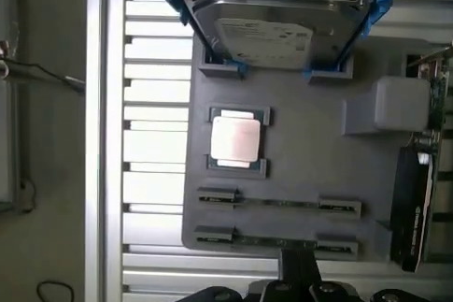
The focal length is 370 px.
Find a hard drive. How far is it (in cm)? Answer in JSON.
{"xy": [273, 18], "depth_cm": 20.7}
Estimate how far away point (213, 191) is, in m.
0.326
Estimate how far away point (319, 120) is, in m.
0.336
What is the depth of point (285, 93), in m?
0.336
